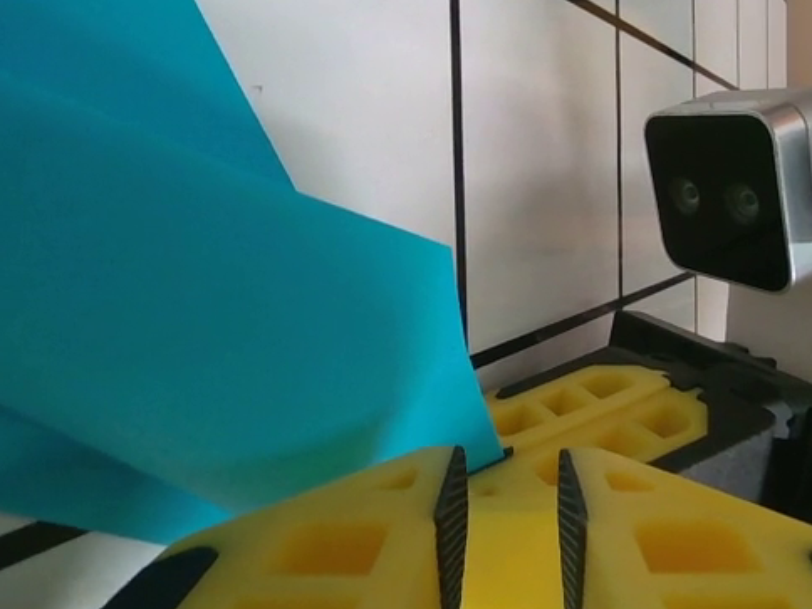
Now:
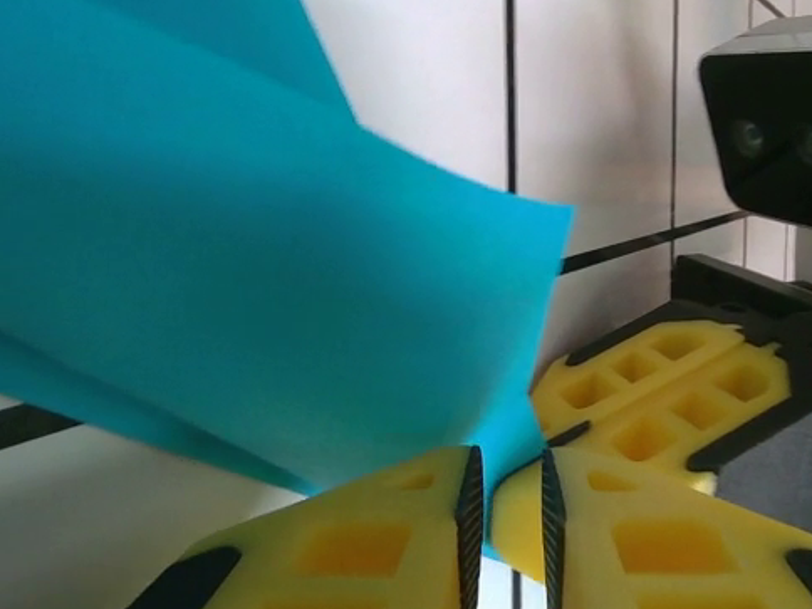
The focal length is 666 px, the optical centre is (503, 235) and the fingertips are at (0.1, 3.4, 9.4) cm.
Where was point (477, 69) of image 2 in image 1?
[426, 171]
